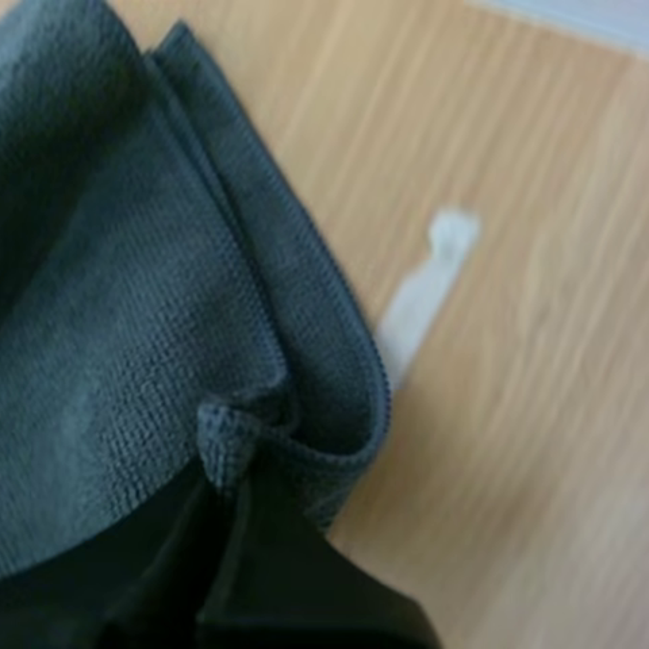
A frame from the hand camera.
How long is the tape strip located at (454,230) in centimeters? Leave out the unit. 4.6
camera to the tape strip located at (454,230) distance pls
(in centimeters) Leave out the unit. 14.0
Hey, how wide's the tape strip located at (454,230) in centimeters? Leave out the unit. 1.2
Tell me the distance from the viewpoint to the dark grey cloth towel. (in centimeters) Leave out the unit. 15.5
